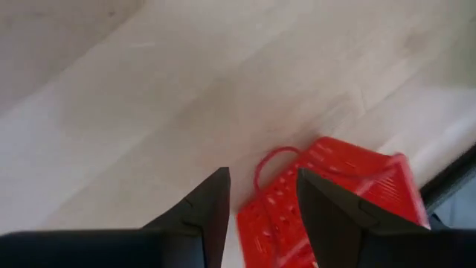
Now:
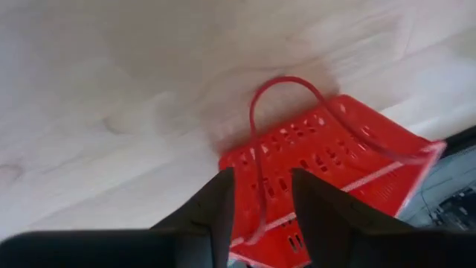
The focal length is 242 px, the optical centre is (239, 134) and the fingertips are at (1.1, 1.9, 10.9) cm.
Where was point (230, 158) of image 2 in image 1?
[245, 213]
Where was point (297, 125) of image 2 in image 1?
[293, 171]
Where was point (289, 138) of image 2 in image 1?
[287, 185]
